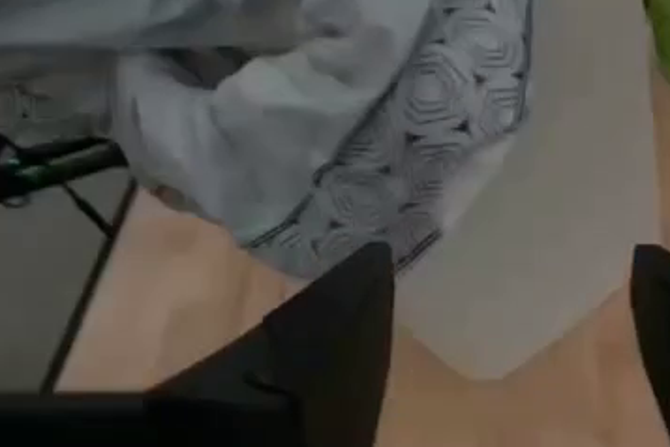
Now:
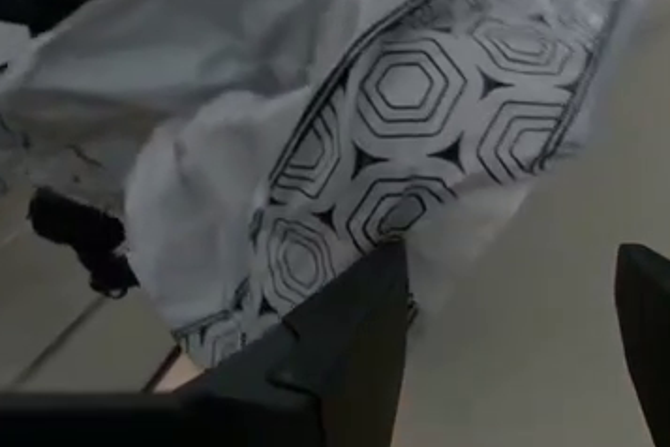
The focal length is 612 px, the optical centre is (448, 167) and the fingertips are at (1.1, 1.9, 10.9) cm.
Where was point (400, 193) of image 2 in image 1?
[434, 154]
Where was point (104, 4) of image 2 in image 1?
out of view
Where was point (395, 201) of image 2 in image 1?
[431, 161]
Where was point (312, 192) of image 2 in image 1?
[372, 158]
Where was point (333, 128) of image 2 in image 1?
[386, 122]
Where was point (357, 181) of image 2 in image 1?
[408, 150]
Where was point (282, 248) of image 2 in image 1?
[344, 189]
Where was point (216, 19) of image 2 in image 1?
out of view
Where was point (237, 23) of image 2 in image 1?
out of view
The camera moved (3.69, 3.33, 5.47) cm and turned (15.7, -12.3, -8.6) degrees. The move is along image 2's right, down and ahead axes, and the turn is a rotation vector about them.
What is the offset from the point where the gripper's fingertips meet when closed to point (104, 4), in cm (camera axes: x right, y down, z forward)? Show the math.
Same point in image 1: out of view, so can't triangulate
Estimated depth ≈ 23.3 cm
Right of the camera ≈ -13.3 cm
Down from the camera ≈ -6.3 cm
Offset = (right, down, depth) - fingertips = (-13.3, -6.3, 23.3) - (1.1, 1.9, 10.9) = (-14.4, -8.2, 12.4) cm
Between the fingers? no
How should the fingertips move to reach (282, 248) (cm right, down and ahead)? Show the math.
Same point in image 1: (344, 189)
Lens distortion: small
Corrected for the turn = (344, 189) rotated by (-15.7, 12.3, 8.6) degrees = (460, 355)
Shift in x = 460 - 282 = 178 px
Pixels from centre = 460 - 448 = 12 px
Depth = (focal length · move right - pixels from centre · move ahead) / shift = (612 · 3.69 - 12 · 5.47) / 178 = (2258.28 - 65.64) / 178 = 2192.64 / 178 = 12.3 cm
Right of the camera = (x - centre x) · depth / focal length = (282 - 448) · 12.3 / 612 = -3.3 cm
Down from the camera = (y - centre y) · depth / focal length = (248 - 167) · 12.3 / 612 = 1.6 cm
Offset = (right, down, depth) - fingertips = (-3.3, 1.6, 12.3) - (1.1, 1.9, 10.9) = (-4.4, -0.3, 1.4) cm
Between the fingers? maybe
